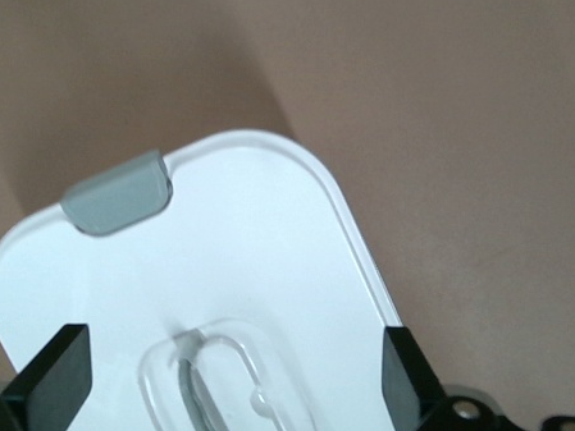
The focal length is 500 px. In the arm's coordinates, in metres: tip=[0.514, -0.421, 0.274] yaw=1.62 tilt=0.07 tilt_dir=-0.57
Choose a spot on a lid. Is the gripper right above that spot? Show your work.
Lid: pixel (236, 307)
Where the gripper would land: (259, 239)
Gap right in the image ≈ -0.015 m
Gap up in the image ≈ -0.043 m
Image right, in the arm's axes = (cos(yaw), sin(yaw)) = (cos(1.62), sin(1.62)) = (-0.049, 0.999)
Image up, in the arm's axes = (-sin(yaw), cos(yaw)) = (-0.999, -0.049)
Move = gap right × image right + gap up × image up = -0.015 × (-0.049, 0.999) + (-0.043) × (-0.999, -0.049) = (0.044, -0.013) m
New position = tip + move = (0.514, -0.421) + (0.044, -0.013) = (0.558, -0.434) m
Length of the move = √(0.044² + (-0.013)²) = 0.046 m
Lined up (within 0.02 m)? 0.046 ≥ 0.02, so no
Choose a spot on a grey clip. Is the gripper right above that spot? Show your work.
Grey clip: pixel (133, 191)
Where the gripper would land: (259, 239)
Gap right in the image ≈ -0.071 m
Gap up in the image ≈ 0.032 m
Image right, in the arm's axes = (cos(yaw), sin(yaw)) = (cos(1.62), sin(1.62)) = (-0.049, 0.999)
Image up, in the arm's axes = (-sin(yaw), cos(yaw)) = (-0.999, -0.049)
Move = gap right × image right + gap up × image up = -0.071 × (-0.049, 0.999) + 0.032 × (-0.999, -0.049) = (-0.028, -0.072) m
New position = tip + move = (0.514, -0.421) + (-0.028, -0.072) = (0.486, -0.493) m
Length of the move = √((-0.028)² + (-0.072)²) = 0.077 m
Lined up (within 0.02 m)? 0.077 ≥ 0.02, so no
